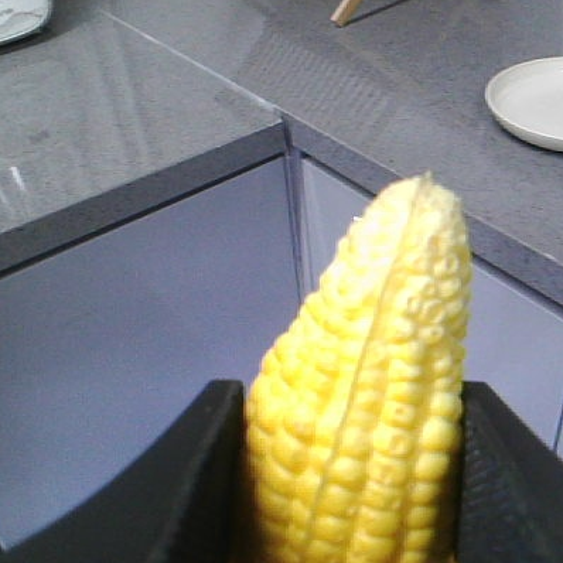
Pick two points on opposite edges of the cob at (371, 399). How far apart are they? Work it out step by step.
True size ≈ 3.2 cm
Edges: (249, 393), (459, 405)
Size in the image = √((459 - 249)² + (405 - 393)²) = 210 px
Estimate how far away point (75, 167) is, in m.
0.75
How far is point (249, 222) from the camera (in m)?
0.86
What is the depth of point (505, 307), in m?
0.67
